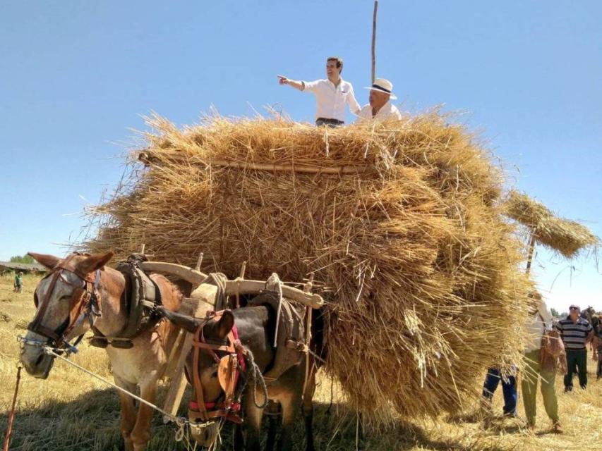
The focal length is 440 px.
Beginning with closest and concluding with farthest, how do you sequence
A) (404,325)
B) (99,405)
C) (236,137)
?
(404,325)
(236,137)
(99,405)

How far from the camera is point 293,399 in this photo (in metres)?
3.49

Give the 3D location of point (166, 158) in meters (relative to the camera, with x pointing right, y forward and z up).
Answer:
(-1.36, 4.49, 0.68)

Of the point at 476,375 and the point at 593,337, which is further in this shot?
the point at 593,337

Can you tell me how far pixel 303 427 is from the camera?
4.95 meters

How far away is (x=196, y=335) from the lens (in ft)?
7.97

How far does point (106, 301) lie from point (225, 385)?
126 centimetres

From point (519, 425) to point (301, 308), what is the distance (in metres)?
3.73

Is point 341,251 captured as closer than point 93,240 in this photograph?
Yes

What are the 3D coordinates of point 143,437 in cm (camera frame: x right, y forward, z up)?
(-118, 333, -160)

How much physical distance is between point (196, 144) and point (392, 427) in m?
3.71

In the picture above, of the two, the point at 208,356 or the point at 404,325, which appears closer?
the point at 208,356

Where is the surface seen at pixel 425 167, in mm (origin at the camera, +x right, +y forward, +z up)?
(1187, 4218, 554)

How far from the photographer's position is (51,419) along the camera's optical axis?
475cm

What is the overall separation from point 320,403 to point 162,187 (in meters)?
3.63

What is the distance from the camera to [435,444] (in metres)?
4.78

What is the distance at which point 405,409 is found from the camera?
3816 mm

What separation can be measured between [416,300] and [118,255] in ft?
9.52

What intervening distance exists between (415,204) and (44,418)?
451 centimetres

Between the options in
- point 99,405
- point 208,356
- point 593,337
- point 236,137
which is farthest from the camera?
point 593,337

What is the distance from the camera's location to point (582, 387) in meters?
8.98

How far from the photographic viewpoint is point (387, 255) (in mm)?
3619

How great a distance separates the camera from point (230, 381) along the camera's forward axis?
2.45 m
